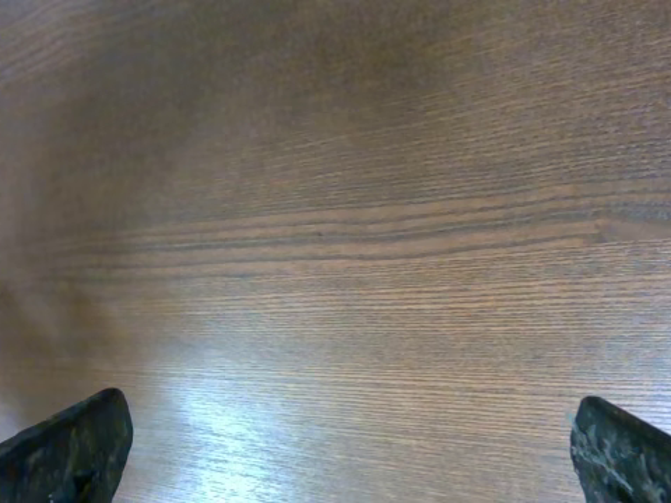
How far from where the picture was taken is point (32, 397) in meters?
0.402

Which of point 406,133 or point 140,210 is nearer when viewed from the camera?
point 406,133

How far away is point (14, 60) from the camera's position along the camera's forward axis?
0.368 meters

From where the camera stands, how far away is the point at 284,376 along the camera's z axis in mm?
284

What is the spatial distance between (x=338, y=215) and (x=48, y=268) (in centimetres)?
26.4

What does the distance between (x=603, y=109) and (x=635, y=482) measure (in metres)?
0.174

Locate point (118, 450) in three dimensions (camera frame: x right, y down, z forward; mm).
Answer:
(-43, 40, 92)

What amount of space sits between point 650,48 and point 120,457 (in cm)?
23.8

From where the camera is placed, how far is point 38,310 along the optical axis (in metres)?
0.386

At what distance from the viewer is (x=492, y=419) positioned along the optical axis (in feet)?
0.756

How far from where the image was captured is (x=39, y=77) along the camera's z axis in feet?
1.170

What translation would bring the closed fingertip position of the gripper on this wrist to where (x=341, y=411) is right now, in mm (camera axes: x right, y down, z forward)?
(0, 60, 174)

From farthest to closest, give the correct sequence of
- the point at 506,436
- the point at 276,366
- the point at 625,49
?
1. the point at 276,366
2. the point at 506,436
3. the point at 625,49

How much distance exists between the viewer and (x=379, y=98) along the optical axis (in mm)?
240

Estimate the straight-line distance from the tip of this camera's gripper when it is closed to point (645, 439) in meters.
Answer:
0.052

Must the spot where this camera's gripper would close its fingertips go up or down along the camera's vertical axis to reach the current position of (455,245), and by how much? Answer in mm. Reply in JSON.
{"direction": "up", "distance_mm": 38}

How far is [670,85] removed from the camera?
18.4cm

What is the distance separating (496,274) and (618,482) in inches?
5.92

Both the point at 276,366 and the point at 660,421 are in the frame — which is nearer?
the point at 660,421

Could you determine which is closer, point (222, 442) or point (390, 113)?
point (390, 113)

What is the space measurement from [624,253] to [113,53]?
33.9cm

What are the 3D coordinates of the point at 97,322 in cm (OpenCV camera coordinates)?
(-18.3, 5.4, 35.6)

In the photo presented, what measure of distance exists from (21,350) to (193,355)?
195 millimetres

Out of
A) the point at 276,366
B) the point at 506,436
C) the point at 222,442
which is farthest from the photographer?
the point at 222,442

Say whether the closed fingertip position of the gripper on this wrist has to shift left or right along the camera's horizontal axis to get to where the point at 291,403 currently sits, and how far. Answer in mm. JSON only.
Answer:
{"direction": "left", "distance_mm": 31}

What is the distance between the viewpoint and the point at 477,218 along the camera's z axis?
224 mm

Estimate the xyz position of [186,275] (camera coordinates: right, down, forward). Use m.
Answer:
(-0.100, 0.016, 0.311)
